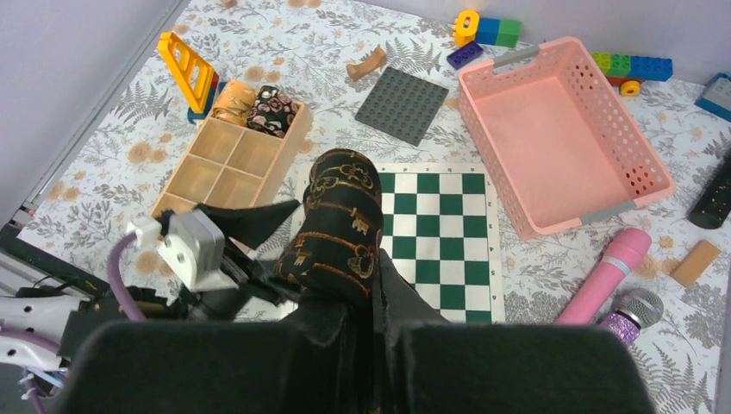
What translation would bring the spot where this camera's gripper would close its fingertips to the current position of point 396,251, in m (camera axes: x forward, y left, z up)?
(0.438, -0.045, -0.045)

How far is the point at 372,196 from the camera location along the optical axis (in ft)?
0.40

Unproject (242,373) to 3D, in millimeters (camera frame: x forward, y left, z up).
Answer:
(31, 11, -14)

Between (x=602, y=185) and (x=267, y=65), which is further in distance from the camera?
(x=267, y=65)

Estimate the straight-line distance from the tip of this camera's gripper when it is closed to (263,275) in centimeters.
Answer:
19.9

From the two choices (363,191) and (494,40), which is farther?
(494,40)

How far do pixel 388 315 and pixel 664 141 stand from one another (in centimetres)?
73.7

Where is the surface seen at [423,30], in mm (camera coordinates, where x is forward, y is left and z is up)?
(741, -109, 361)

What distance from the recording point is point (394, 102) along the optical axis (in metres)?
0.68

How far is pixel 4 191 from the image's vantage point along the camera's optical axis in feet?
2.31

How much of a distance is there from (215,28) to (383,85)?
402 millimetres

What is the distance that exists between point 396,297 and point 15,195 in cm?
93.2

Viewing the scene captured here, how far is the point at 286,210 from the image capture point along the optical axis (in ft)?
1.43

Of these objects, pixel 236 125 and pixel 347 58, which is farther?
pixel 347 58

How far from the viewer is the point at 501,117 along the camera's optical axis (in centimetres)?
65.3

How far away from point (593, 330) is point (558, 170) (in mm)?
650

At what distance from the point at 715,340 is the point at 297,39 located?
0.86 metres

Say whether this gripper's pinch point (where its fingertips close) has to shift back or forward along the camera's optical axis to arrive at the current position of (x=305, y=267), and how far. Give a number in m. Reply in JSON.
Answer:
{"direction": "back", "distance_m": 0.052}

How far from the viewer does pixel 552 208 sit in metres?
0.59

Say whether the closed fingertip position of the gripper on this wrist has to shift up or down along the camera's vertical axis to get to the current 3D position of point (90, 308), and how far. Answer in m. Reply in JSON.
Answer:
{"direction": "down", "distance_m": 0.059}

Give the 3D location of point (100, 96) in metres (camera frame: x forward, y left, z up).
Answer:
(0.775, 0.565, 0.242)

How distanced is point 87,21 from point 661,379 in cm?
115.7

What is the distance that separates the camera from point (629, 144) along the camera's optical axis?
55.6 centimetres

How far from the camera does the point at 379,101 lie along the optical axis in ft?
2.24

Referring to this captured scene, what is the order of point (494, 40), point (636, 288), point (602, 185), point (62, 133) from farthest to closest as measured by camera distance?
point (62, 133) > point (494, 40) > point (602, 185) > point (636, 288)

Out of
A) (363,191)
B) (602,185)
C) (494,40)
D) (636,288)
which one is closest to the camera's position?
(363,191)

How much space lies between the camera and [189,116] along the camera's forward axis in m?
0.69
